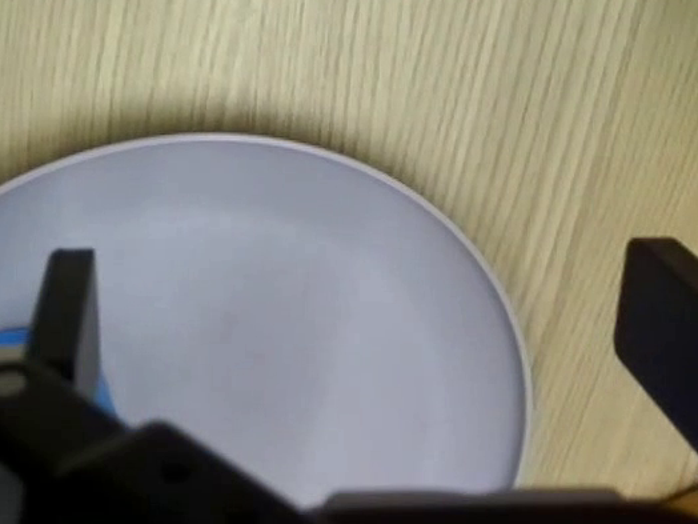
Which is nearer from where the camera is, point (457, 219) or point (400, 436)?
point (457, 219)

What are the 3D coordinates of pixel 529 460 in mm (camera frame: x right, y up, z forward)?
(71, -80, 424)

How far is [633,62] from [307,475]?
0.630 ft

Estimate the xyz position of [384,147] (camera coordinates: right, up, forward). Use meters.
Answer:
(0.011, 0.039, 0.338)

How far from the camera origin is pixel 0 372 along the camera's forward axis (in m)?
0.111

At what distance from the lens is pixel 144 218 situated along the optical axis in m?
0.314

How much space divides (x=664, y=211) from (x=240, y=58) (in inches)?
6.99

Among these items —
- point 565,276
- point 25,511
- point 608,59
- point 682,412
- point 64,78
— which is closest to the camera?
point 25,511

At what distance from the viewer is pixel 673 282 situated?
0.155 meters

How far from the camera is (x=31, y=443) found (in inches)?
3.90

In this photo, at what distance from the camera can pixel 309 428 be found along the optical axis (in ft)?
1.231

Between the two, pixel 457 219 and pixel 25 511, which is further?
pixel 457 219

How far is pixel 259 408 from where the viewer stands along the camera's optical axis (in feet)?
1.192

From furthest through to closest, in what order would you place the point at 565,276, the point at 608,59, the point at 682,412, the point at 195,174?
the point at 565,276
the point at 608,59
the point at 195,174
the point at 682,412

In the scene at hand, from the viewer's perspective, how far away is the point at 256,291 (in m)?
0.342

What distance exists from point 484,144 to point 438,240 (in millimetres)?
37

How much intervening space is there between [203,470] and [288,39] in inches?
9.27

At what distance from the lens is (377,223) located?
34.1 centimetres

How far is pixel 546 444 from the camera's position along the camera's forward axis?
0.424 m

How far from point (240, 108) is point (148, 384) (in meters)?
0.104

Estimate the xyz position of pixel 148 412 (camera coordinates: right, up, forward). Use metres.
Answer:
(-0.072, -0.054, 0.347)

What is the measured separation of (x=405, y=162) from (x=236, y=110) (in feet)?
0.212

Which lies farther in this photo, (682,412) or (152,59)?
(152,59)
